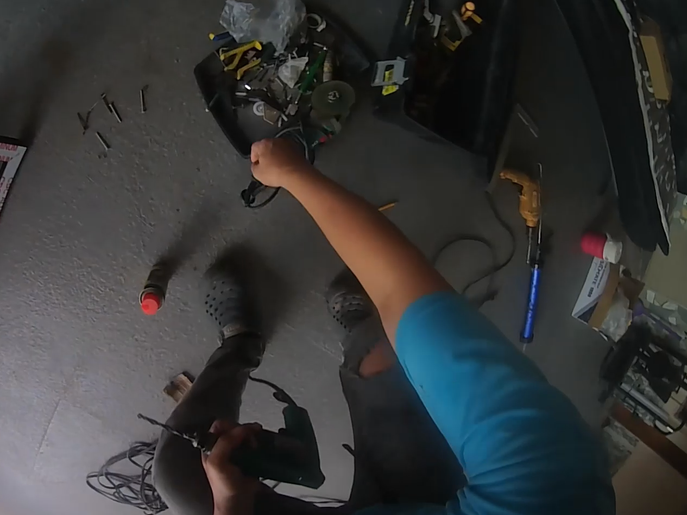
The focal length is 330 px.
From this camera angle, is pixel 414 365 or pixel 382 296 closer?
pixel 414 365

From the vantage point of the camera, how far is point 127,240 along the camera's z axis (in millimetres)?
632

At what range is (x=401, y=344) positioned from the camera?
27.5 centimetres

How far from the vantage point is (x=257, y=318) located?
0.812m

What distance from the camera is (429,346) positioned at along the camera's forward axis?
249 mm

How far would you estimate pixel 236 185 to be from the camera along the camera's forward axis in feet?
2.288

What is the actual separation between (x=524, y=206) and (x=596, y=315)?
88.8cm

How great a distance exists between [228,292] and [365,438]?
1.446 ft

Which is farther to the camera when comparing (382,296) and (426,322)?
(382,296)

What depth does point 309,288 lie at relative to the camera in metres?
0.849

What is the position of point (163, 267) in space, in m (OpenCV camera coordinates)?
(-0.410, 0.021, 0.681)

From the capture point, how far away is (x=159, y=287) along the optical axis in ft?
1.874

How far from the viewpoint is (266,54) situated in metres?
0.615

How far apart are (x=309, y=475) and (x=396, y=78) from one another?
70.9cm

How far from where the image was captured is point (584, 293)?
1493 mm

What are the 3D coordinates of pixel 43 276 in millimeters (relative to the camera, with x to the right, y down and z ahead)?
(-724, 38, 562)

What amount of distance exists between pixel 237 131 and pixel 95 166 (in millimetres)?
327

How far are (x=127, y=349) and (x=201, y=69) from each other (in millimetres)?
696

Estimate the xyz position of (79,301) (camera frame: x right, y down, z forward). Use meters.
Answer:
(-0.636, 0.102, 0.615)

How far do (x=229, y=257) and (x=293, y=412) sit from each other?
1.283 ft
